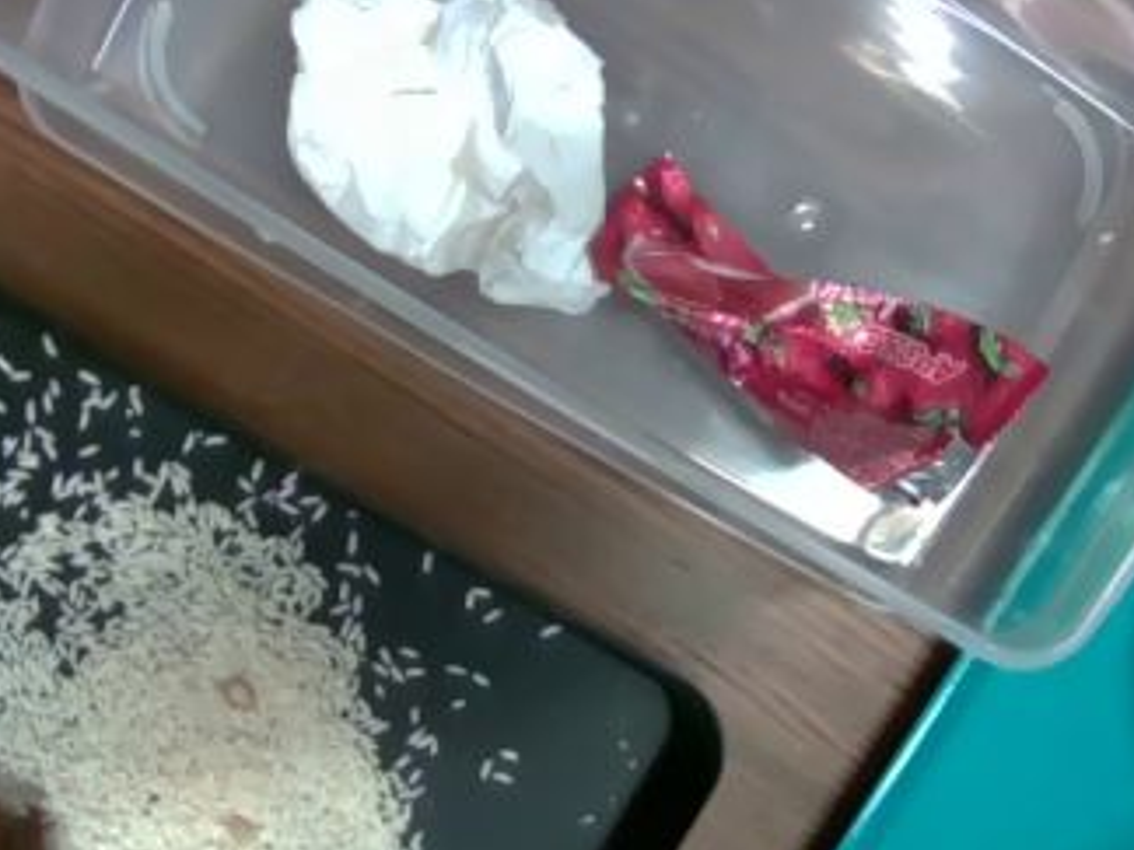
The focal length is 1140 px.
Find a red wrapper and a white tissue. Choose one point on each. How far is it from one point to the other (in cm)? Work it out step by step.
Red wrapper: pixel (834, 334), depth ~ 31.6 cm
White tissue: pixel (421, 110), depth ~ 30.4 cm
Offset in the image plane ~ 12.7 cm
Depth offset = 31.6 - 30.4 = 1.2 cm
Total distance = sqrt(offset in the image plane**2 + depth offset**2) = sqrt(12.7**2 + 1.2**2) = 12.8 cm
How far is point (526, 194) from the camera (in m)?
0.303
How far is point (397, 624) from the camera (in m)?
0.354
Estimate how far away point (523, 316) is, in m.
0.348
